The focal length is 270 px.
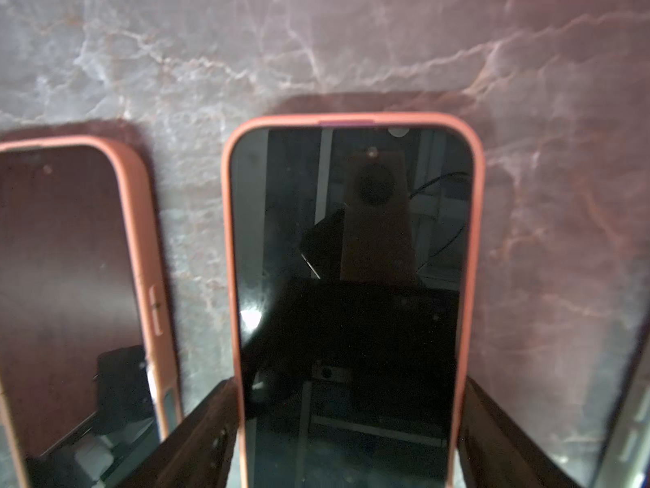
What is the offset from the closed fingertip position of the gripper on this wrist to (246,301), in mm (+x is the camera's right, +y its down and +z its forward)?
(-33, -31, 0)

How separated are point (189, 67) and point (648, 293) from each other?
16.4 cm

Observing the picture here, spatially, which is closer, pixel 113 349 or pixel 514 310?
pixel 514 310

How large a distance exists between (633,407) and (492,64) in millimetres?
108

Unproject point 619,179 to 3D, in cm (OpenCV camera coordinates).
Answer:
(8.9, -1.8, 7.7)

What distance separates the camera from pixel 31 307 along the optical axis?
116 millimetres

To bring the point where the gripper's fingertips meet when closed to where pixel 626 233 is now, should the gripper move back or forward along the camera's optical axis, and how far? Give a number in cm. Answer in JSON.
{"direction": "back", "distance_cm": 1.7}

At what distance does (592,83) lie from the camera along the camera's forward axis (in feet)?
0.244

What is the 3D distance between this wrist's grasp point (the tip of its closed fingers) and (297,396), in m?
0.016

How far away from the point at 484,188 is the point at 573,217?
28mm

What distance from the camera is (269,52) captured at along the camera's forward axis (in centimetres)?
9.0

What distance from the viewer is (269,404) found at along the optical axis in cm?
10.1

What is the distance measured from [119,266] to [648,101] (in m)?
0.177

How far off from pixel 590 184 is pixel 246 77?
114mm

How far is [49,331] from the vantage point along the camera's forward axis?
116mm

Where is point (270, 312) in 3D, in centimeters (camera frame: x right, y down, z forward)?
(-1.8, 2.2, 9.5)

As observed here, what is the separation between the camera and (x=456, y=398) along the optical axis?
0.271 feet

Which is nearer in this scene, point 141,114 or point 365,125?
point 365,125

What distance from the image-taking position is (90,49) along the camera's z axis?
0.332 ft

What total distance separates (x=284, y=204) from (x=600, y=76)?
100 mm

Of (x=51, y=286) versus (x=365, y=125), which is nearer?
(x=365, y=125)

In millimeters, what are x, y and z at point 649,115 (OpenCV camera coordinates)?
(94, -35, 73)

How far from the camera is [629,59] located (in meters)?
0.072

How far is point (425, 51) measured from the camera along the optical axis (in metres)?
0.081

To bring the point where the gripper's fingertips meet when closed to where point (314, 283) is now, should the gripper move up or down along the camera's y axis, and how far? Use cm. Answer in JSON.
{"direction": "up", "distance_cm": 3.7}
